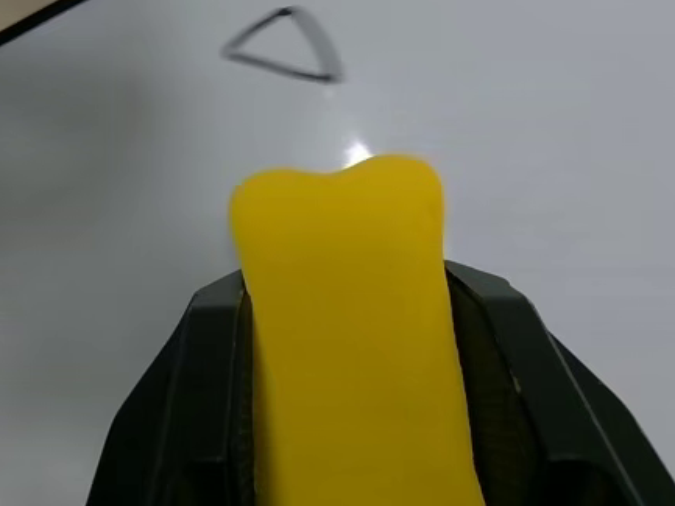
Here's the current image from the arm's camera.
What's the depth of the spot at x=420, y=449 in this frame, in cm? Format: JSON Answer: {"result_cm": 7.8}
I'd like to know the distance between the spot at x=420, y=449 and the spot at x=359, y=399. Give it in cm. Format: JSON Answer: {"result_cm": 0.9}
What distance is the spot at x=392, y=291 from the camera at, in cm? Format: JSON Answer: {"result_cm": 8.5}
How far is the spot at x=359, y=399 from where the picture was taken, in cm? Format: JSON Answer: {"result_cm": 8.0}
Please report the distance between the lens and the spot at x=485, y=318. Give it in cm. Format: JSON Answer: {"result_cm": 7.9}
